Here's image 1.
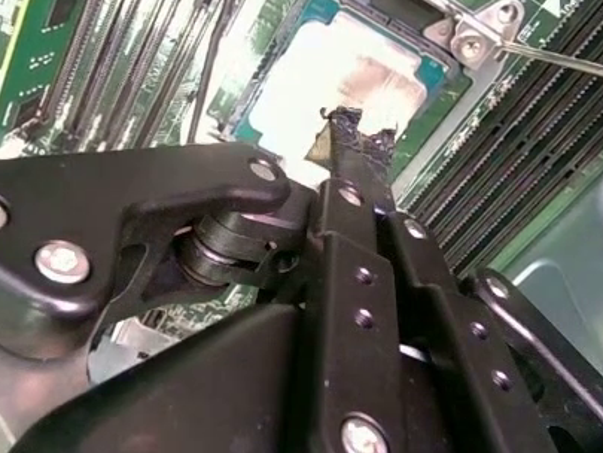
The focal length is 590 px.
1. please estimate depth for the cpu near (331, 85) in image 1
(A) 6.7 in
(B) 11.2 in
(A)
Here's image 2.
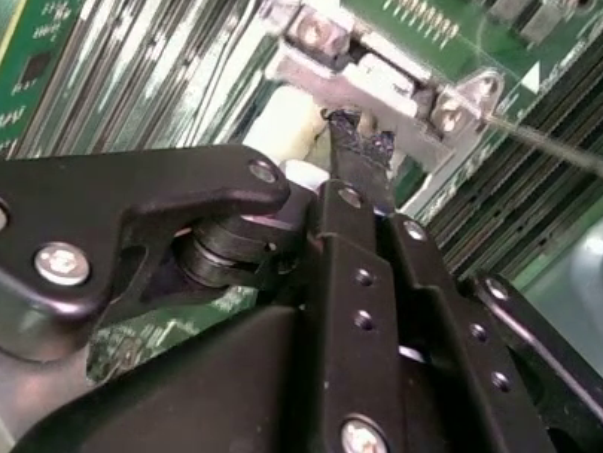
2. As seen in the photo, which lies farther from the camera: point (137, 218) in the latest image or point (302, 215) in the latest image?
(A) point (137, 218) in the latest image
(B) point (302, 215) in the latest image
(B)
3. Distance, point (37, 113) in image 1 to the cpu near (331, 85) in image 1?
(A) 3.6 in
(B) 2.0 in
(A)
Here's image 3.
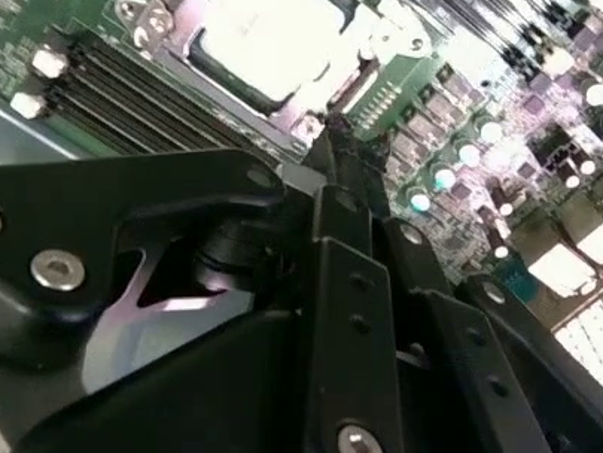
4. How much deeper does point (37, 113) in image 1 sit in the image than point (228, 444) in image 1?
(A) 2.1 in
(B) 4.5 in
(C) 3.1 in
(B)
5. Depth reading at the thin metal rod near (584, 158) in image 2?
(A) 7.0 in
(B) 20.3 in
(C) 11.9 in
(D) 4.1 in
(A)
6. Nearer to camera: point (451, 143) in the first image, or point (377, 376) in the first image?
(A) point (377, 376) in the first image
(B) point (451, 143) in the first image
(A)
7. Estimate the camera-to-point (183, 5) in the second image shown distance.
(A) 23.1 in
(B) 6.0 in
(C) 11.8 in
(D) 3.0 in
(B)
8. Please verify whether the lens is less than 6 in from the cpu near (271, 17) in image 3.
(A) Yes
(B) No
(B)
